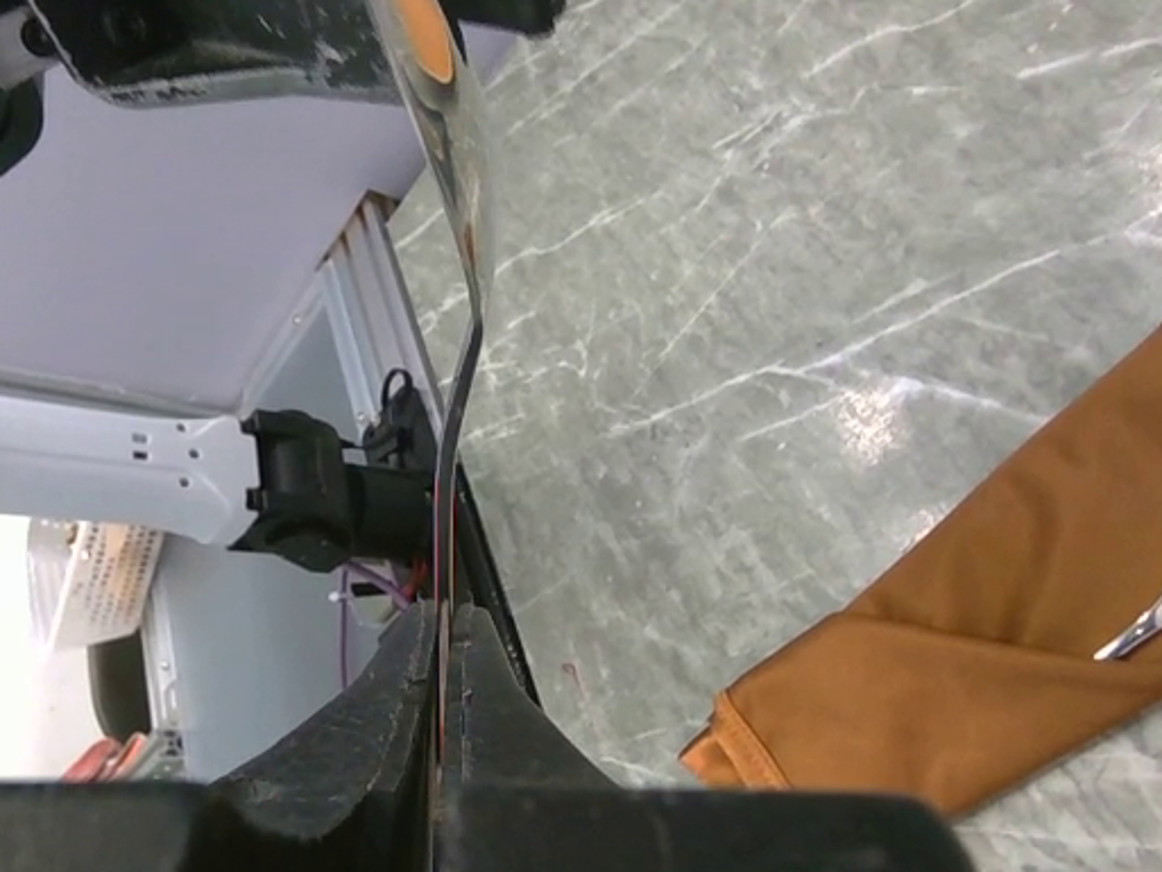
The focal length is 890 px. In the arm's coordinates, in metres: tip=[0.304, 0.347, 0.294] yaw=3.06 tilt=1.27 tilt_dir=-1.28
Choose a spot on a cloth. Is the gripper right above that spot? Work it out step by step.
Cloth: pixel (952, 680)
Where the gripper would land: (1031, 674)
Error right in the picture ≈ -0.027 m
Error up in the picture ≈ -0.001 m
Picture right, in the arm's axes = (cos(yaw), sin(yaw)) = (cos(3.06), sin(3.06)) = (-0.997, 0.082)
Picture up, in the arm's axes = (-sin(yaw), cos(yaw)) = (-0.082, -0.997)
Move = error right × picture right + error up × picture up = -0.027 × (-0.997, 0.082) + (-0.001) × (-0.082, -0.997) = (0.027, -0.001) m
New position = tip + move = (0.304, 0.347) + (0.027, -0.001) = (0.331, 0.346) m
Length of the move = √(0.027² + (-0.001)²) = 0.027 m
Lined up (within 0.02 m)? 0.027 ≥ 0.02, so no
